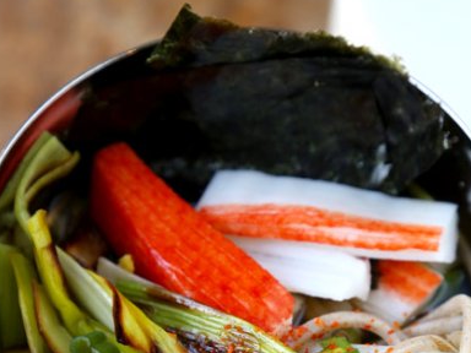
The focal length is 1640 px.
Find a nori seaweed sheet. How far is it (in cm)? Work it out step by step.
Pixel: (271, 109)
Edge pixels: (95, 92), (443, 129)
Size in the image = sqrt((443 - 95)^2 + (129 - 92)^2) = 350 px
Actual size ≈ 5.3 cm
Distance from the camera = focal length * actual size / size in the image = 1640 * 5.3 / 350 = 24.8 cm
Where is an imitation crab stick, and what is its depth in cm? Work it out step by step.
Pixel: (330, 215)
Edge pixels: (202, 195), (455, 234)
Size in the image = sqrt((455 - 202)^2 + (234 - 195)^2) = 256 px
Actual size ≈ 3.8 cm
Distance from the camera = focal length * actual size / size in the image = 1640 * 3.8 / 256 = 24.3 cm
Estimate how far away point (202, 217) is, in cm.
24.8
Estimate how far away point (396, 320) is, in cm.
24.5
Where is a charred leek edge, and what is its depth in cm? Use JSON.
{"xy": [142, 327], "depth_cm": 22.9}
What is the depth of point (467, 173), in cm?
24.4
